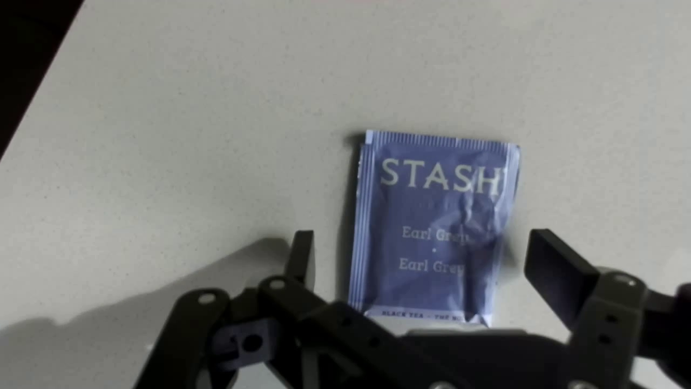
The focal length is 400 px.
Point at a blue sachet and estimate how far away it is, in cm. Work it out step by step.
Location: (432, 216)
Edges: (424, 319), (441, 136)
Apparent span = sqrt((441 - 424)^2 + (319 - 136)^2) = 184 px
Real span: about 7.5 cm
Distance = focal length * real span / apparent span = 400 * 7.5 / 184 = 16.3 cm
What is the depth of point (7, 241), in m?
0.163
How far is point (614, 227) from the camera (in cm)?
16.6
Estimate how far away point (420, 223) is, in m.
0.161
